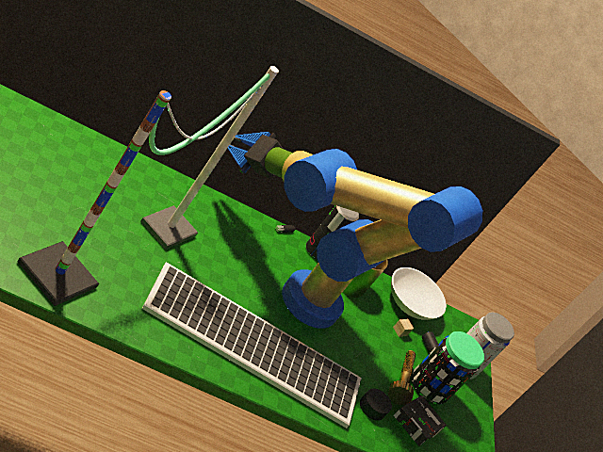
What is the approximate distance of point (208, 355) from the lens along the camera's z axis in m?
2.177

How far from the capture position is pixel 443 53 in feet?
17.191

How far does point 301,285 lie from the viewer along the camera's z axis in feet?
7.816

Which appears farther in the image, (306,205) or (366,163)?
(366,163)

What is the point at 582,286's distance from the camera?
4537 millimetres

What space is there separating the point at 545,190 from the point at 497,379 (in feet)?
4.030

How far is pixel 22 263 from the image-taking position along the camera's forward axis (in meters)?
2.084

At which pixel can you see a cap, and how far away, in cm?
[375, 404], 227.8 cm

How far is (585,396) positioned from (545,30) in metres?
2.871

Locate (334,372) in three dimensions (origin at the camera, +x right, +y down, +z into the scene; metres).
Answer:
(0.063, 0.276, 2.291)

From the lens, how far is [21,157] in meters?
2.273

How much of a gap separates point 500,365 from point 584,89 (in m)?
1.652

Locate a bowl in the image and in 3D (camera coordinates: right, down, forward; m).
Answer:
(417, 294), at (0.249, 0.146, 2.608)

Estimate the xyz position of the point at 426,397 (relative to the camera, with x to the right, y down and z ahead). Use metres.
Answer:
(0.245, 0.337, 2.388)

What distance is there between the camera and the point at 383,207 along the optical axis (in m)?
2.169

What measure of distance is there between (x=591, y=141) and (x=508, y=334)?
2.903 m

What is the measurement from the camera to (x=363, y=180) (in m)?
2.185

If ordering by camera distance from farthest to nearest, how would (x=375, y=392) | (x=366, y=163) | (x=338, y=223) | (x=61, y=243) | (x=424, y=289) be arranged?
(x=366, y=163)
(x=424, y=289)
(x=338, y=223)
(x=375, y=392)
(x=61, y=243)

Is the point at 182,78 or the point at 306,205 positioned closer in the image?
the point at 306,205
